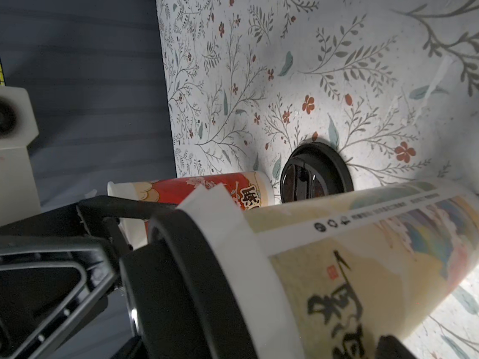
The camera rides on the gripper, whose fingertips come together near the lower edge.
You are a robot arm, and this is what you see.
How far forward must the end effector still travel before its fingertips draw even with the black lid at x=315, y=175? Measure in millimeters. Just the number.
172
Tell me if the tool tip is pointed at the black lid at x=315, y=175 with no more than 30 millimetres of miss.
no
